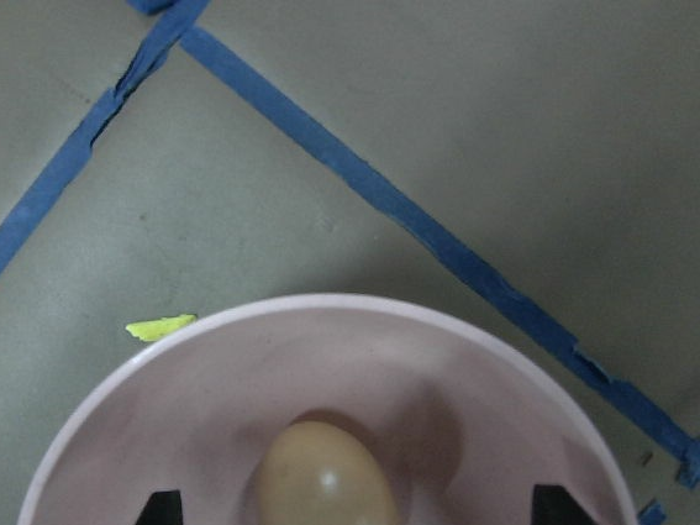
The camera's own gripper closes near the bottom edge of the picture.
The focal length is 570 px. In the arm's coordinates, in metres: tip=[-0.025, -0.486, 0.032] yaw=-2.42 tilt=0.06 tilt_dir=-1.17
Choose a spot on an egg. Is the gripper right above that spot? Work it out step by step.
Egg: pixel (327, 515)
Going straight down, the gripper lands at: (349, 491)
Error right in the picture ~ -0.007 m
Error up in the picture ~ -0.007 m
Picture right, in the arm's axes = (cos(yaw), sin(yaw)) = (cos(-2.42), sin(-2.42)) = (-0.751, -0.661)
Picture up, in the arm's axes = (-sin(yaw), cos(yaw)) = (0.661, -0.751)
Move = error right * picture right + error up * picture up = -0.007 * (-0.751, -0.661) + (-0.007) * (0.661, -0.751) = (0.001, 0.010) m
Goal = tip + move = (-0.025, -0.486) + (0.001, 0.010) = (-0.024, -0.476) m
Length of the move = sqrt(0.001**2 + 0.010**2) = 0.010 m
Lined up (within 0.02 m)? 0.010 < 0.02, so yes
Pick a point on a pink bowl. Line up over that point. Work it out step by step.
Pink bowl: pixel (466, 425)
Going straight down, the gripper lands at: (349, 491)
Error right in the picture ~ 0.037 m
Error up in the picture ~ 0.017 m
Picture right, in the arm's axes = (cos(yaw), sin(yaw)) = (cos(-2.42), sin(-2.42)) = (-0.751, -0.661)
Picture up, in the arm's axes = (-sin(yaw), cos(yaw)) = (0.661, -0.751)
Move = error right * picture right + error up * picture up = 0.037 * (-0.751, -0.661) + 0.017 * (0.661, -0.751) = (-0.017, -0.037) m
Goal = tip + move = (-0.025, -0.486) + (-0.017, -0.037) = (-0.042, -0.523) m
Length of the move = sqrt((-0.017)**2 + (-0.037)**2) = 0.041 m
Already lined up (within 0.02 m)? 0.041 >= 0.02, so no
